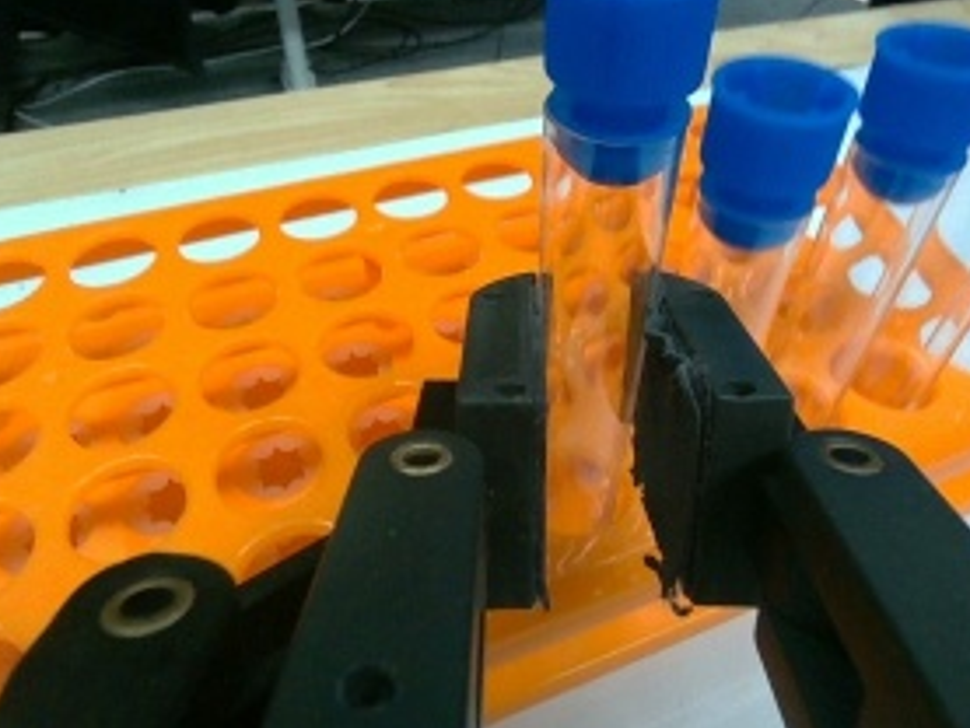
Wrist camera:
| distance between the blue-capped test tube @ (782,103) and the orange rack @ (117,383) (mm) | 124 |
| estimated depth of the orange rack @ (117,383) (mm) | 142 |
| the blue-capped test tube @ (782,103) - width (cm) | 1.4 |
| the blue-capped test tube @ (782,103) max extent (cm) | 2.8 |
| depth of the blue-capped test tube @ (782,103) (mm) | 86 |
